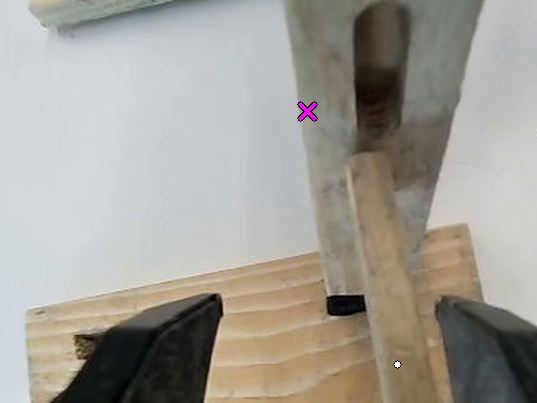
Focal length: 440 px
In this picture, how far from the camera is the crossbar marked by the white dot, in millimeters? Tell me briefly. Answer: I'd estimate 71 mm.
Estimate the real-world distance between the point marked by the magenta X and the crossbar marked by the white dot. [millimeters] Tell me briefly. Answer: 51 mm or so.
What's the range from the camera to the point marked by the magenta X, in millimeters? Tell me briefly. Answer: Around 90 mm.
